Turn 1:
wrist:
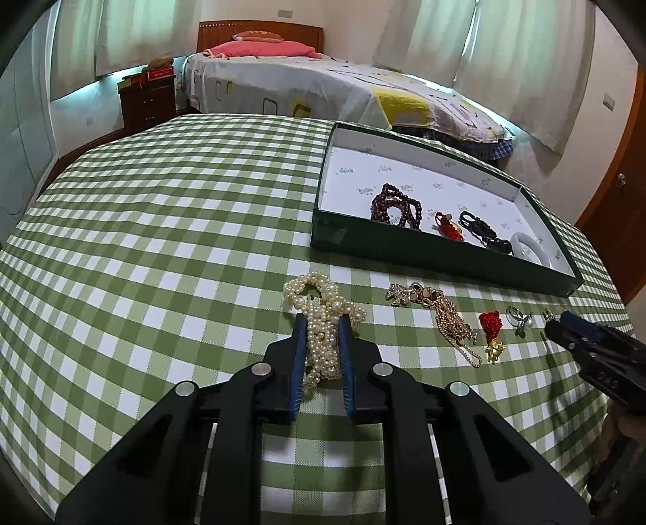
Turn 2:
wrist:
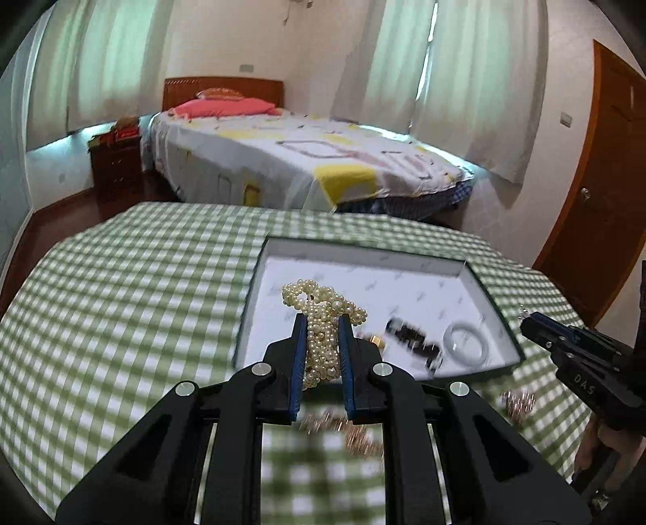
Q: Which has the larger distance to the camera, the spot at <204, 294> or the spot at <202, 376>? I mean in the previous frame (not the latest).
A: The spot at <204, 294> is further.
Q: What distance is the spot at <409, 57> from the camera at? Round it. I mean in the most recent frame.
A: Roughly 130 cm.
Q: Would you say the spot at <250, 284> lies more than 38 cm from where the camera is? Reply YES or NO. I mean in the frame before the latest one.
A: NO
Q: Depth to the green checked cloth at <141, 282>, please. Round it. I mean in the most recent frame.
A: The depth is 27 cm.
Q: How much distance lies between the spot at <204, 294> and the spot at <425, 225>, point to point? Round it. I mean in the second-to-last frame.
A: Somewhere around 20 cm.
